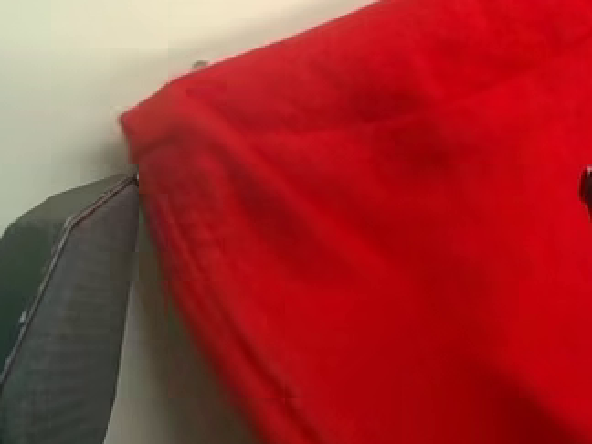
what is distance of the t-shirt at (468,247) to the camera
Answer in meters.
around 0.114 meters
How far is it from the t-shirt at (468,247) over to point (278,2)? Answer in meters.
around 0.054 meters
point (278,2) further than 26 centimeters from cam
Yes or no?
no
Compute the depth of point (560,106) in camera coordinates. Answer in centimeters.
around 13.0 centimeters
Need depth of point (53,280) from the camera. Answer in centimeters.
around 6.9 centimeters
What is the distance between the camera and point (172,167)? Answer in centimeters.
around 9.6 centimeters
